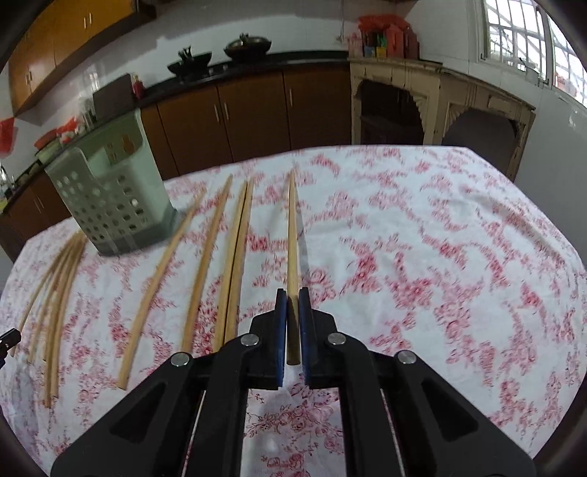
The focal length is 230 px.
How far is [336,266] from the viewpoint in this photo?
0.19 metres

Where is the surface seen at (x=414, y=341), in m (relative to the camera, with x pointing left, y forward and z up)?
(-0.087, 0.135, -0.074)

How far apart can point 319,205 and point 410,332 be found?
166mm

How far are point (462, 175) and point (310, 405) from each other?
39.6 centimetres

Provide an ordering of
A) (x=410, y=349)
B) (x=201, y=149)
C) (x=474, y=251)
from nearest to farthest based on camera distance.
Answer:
1. (x=410, y=349)
2. (x=474, y=251)
3. (x=201, y=149)

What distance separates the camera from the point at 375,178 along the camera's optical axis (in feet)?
0.95

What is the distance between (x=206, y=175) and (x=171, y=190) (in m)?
0.06

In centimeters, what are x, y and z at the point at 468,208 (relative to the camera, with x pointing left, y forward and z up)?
(-23.3, 23.4, 4.0)

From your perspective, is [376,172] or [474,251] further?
[376,172]

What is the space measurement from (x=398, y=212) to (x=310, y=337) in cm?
20.4

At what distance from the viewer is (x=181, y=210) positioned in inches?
10.78

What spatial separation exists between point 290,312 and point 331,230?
0.12m

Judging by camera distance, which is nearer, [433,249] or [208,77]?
[433,249]

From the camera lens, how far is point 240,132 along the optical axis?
1239mm

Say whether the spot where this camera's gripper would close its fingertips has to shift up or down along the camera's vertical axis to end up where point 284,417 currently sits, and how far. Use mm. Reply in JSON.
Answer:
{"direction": "down", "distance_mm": 74}

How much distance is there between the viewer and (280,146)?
1359mm

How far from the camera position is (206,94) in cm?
102.5

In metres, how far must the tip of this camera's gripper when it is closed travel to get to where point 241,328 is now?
0.06

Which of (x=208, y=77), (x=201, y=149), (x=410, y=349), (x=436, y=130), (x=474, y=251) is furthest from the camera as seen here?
(x=201, y=149)

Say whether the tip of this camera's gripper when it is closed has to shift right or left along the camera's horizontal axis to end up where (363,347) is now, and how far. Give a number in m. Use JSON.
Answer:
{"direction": "right", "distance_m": 0.024}

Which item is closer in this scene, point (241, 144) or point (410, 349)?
point (410, 349)

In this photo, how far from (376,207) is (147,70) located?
2011 millimetres

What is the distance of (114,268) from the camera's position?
8.17 inches

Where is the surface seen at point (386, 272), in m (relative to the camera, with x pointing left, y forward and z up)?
(-0.080, 0.181, -0.029)

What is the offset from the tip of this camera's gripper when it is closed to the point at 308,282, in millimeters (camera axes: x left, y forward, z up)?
(-11, 52, 1)

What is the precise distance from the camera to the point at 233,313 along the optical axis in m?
0.16

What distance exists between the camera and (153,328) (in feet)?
0.51
